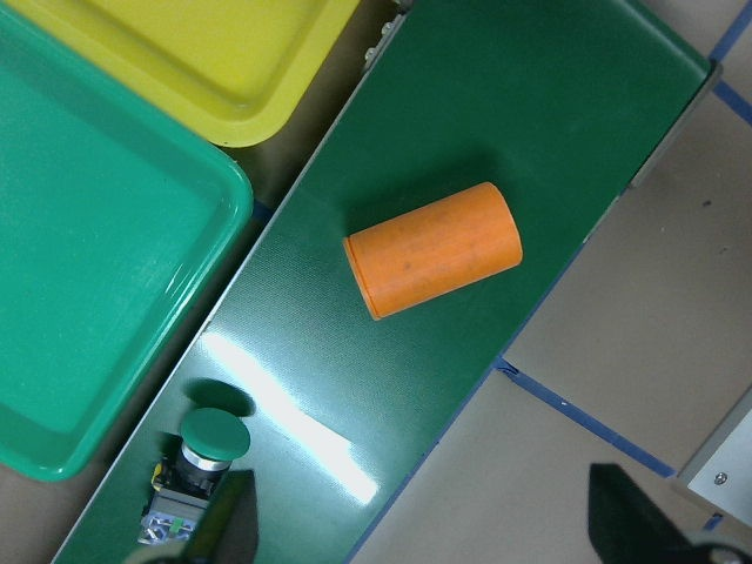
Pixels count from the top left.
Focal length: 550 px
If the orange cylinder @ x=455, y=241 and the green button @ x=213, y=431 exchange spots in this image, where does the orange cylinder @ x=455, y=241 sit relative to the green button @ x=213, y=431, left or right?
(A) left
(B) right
(A) left
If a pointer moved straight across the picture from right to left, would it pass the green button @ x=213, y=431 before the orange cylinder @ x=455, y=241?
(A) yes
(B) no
(B) no
